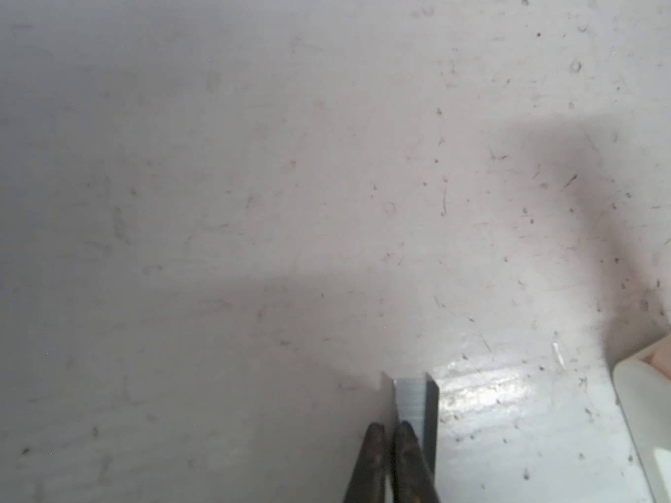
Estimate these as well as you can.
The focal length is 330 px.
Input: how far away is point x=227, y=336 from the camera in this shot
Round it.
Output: around 10 cm
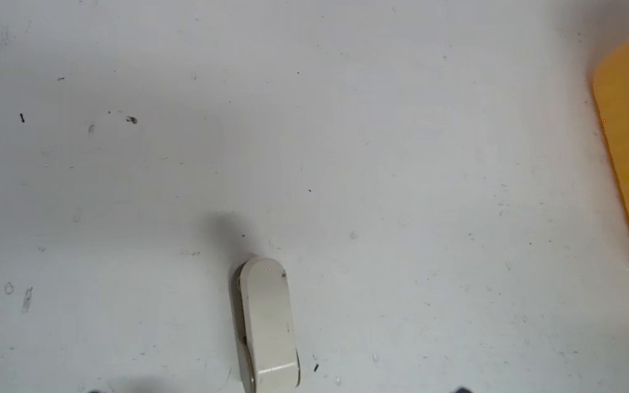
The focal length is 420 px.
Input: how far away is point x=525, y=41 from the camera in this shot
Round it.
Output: around 39 cm
